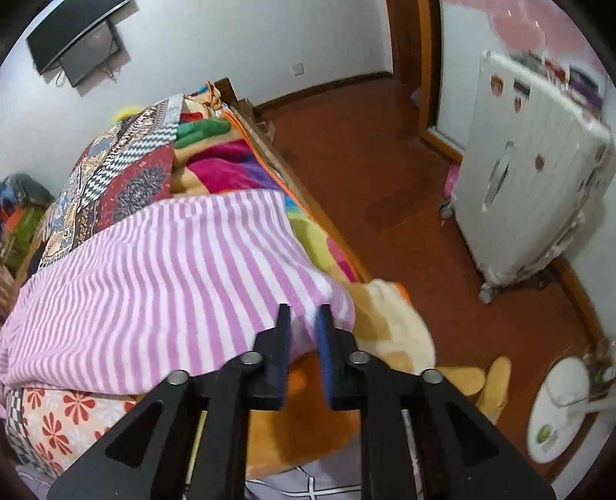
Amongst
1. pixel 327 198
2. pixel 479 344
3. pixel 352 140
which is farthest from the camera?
pixel 352 140

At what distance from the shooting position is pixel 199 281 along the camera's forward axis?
158 millimetres

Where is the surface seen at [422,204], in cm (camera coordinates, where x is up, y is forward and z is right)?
(19.7, 80.3, 46.4)

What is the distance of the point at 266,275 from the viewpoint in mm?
153

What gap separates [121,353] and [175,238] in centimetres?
10.9

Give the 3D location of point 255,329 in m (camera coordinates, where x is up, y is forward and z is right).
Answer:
(-0.042, 0.129, -0.025)

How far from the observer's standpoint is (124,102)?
0.969m

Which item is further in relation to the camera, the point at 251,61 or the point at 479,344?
the point at 251,61

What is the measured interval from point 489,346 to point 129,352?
2.648 ft

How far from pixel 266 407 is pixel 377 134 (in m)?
1.295

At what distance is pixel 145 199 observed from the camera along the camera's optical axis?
284 mm

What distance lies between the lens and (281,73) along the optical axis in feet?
4.335

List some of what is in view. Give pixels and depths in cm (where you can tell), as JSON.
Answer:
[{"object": "white suitcase", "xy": [528, 173]}, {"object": "pants", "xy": [162, 277], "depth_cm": 16.3}, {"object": "red floor", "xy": [385, 185], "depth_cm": 88.6}]

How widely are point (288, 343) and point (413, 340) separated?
5.95 inches

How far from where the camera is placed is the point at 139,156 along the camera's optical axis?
13.84 inches

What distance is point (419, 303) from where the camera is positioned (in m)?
0.636

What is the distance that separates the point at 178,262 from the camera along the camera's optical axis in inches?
6.68

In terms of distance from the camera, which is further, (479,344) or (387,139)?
(387,139)
